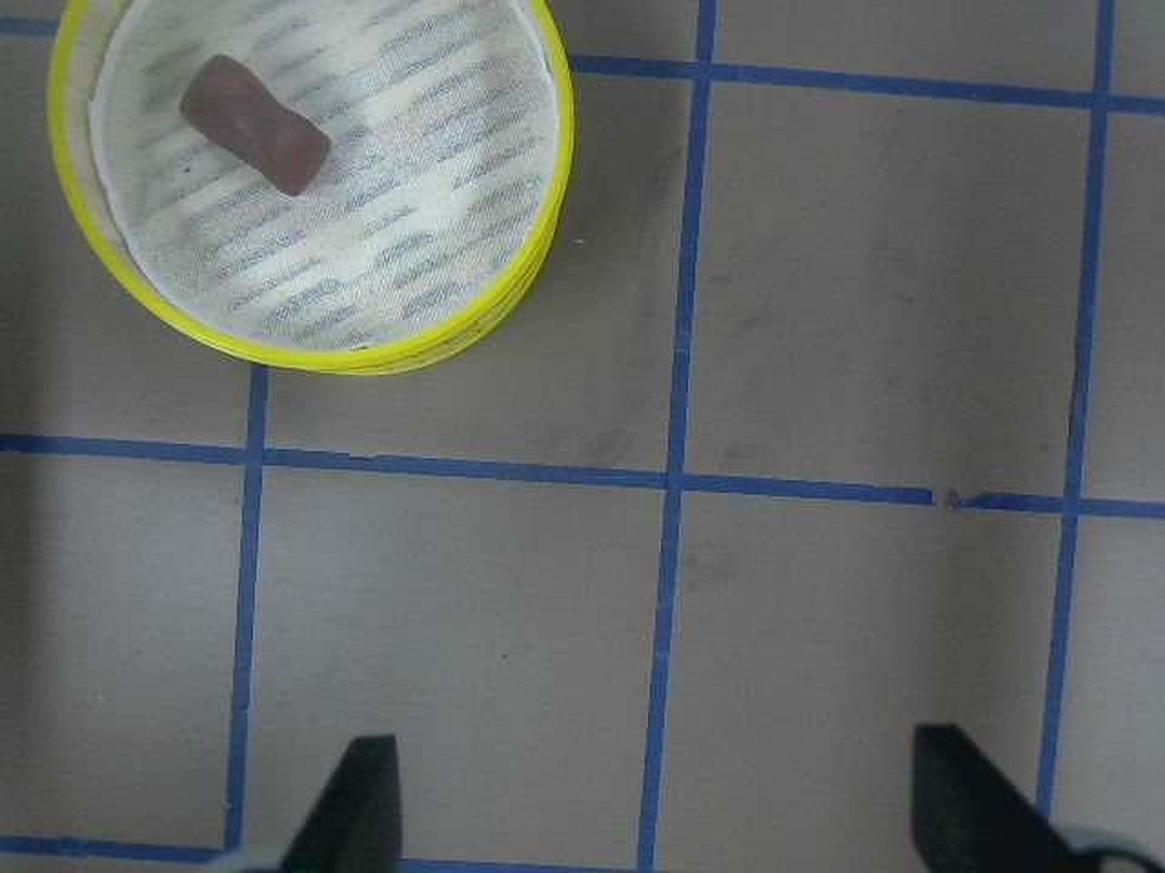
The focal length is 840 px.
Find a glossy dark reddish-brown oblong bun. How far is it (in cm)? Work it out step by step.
Location: (228, 104)
Edge pixels: (233, 152), (276, 100)
Span in the image = √((276 − 233)² + (152 − 100)²) = 67 px
Actual span ≈ 3.0 cm
Distance from the camera = focal length × actual span / span in the image = 840 × 3.0 / 67 = 37.6 cm
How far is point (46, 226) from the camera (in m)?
0.480
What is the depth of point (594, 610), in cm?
49.6
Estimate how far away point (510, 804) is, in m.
0.498
